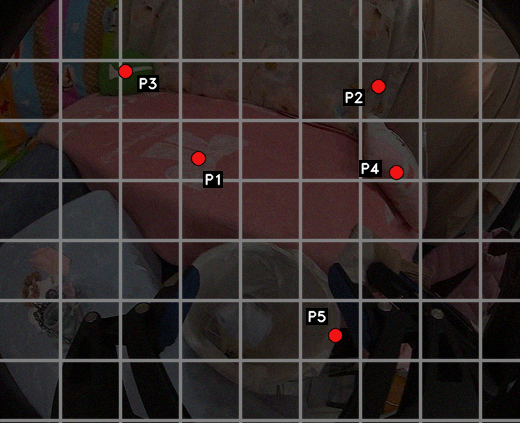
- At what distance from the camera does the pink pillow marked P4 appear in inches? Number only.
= 19.5
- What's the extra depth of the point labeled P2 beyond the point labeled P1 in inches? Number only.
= 5.3
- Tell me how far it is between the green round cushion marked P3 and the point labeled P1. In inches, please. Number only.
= 35.3
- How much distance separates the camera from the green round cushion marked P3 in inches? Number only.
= 26.8
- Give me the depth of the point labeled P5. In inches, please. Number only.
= 10.3
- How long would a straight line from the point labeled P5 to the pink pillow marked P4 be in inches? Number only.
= 19.1
